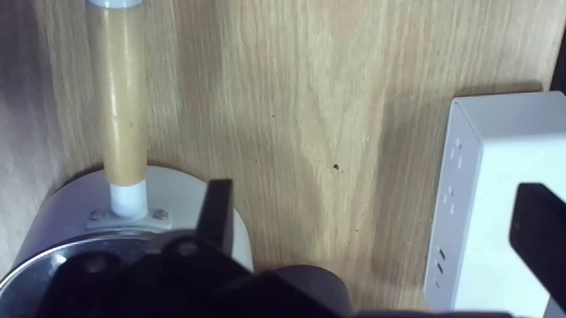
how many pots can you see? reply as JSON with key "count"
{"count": 1}
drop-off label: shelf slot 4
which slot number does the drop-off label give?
The label gives slot 4.
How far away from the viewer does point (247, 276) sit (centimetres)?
10.1 centimeters.
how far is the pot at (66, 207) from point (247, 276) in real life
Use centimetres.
25.5 centimeters.
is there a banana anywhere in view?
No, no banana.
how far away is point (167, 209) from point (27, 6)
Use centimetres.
14.7 centimeters.
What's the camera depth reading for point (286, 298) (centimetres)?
9.3 centimeters.
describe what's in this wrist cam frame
A metal pot with a light wooden handle sits on the left of a wood-grain surface. On the right there's a white box-shaped power strip with slots in its side. Dark gripper parts cover some of the bottom and right edges.
